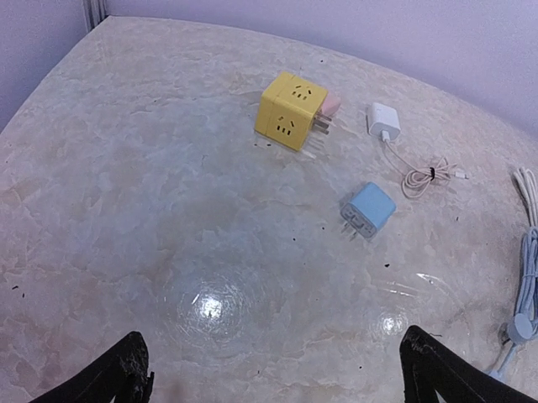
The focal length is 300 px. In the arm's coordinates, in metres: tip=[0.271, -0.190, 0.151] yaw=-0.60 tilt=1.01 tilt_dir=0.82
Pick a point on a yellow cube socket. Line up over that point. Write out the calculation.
Yellow cube socket: pixel (292, 101)
Going straight down, the gripper lands at: (233, 356)
Error right in the image: about 0.045 m
Error up in the image: about 0.234 m
Image right, in the arm's axes = (cos(yaw), sin(yaw)) = (cos(-0.60), sin(-0.60)) = (0.825, -0.565)
Image up, in the arm's axes = (-sin(yaw), cos(yaw)) = (0.565, 0.825)
Move = error right * image right + error up * image up = 0.045 * (0.825, -0.565) + 0.234 * (0.565, 0.825) = (0.169, 0.168) m
Target = tip + move = (0.271, -0.190) + (0.169, 0.168) = (0.440, -0.022) m
Length of the move = sqrt(0.169^2 + 0.168^2) = 0.238 m
Lined up already (within 0.02 m)? 0.238 >= 0.02, so no
